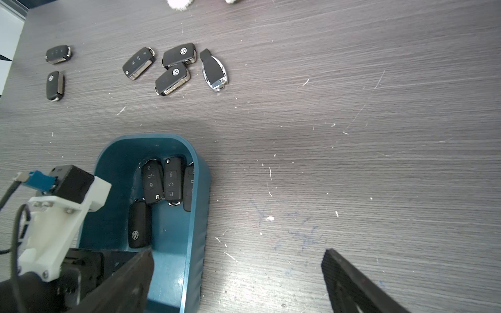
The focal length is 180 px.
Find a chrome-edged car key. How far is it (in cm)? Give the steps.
Position in the image: (213, 68)
Opposite edges: (203, 74), (222, 65)
Size in pixels = √((222 - 203)² + (74 - 65)²) = 21 px
Actual size ≈ 3.5 cm
Distance = focal length × actual size / size in pixels = 180 × 3.5 / 21 = 30.0 cm
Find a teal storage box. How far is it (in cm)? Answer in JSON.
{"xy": [178, 226], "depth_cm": 26.5}
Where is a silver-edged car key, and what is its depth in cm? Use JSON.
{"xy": [181, 53], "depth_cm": 31.4}
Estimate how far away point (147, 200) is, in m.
0.266
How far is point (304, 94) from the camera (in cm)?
25.5
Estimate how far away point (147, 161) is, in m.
0.281
